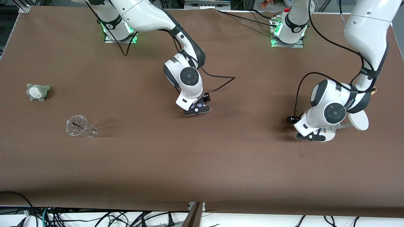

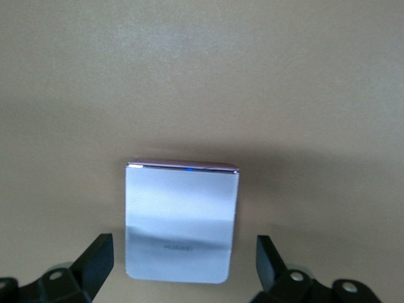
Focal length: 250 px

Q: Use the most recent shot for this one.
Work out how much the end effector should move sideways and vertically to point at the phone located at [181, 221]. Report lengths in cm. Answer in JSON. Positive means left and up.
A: {"left_cm": 0.4, "up_cm": 1.5}
